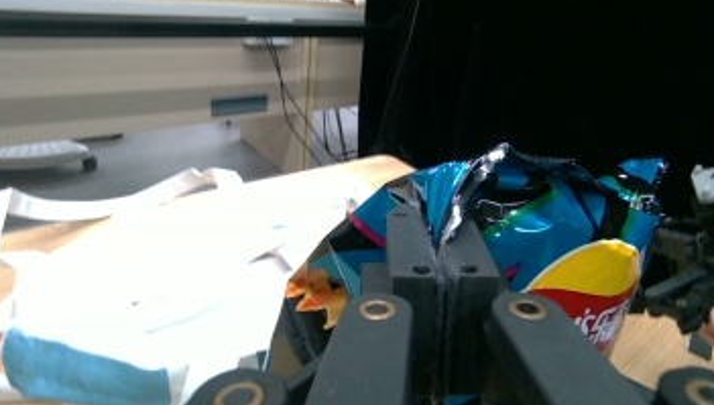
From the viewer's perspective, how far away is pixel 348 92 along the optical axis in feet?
5.999

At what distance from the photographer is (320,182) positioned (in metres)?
0.672

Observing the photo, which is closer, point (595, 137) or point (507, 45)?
point (595, 137)

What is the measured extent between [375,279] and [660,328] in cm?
50.4

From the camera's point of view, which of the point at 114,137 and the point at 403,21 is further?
the point at 114,137

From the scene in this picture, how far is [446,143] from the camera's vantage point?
5.630ft

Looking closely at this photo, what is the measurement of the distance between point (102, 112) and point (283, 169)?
29.38 inches

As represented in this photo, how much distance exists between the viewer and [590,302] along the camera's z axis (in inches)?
4.77

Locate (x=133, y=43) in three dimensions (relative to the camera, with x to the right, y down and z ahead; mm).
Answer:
(-657, -467, 1340)

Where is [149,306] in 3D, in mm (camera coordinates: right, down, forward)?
(-180, 90, 389)

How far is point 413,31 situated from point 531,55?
38.0 cm

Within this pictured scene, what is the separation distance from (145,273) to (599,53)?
4.039 feet

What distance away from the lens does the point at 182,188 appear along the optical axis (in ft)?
1.813

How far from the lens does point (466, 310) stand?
0.081m

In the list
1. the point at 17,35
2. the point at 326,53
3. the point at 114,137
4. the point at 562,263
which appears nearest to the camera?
the point at 562,263

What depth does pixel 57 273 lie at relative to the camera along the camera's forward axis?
34.9 cm

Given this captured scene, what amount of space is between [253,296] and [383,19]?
1.214 metres

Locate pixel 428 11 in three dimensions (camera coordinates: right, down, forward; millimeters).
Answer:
(232, -619, 1433)

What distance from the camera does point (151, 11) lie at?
123.9cm

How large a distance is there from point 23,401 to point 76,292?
0.266 feet

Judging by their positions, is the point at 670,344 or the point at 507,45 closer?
the point at 670,344

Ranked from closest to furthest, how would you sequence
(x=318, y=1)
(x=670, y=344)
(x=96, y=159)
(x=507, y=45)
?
(x=670, y=344)
(x=507, y=45)
(x=318, y=1)
(x=96, y=159)

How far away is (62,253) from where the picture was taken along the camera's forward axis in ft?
1.186
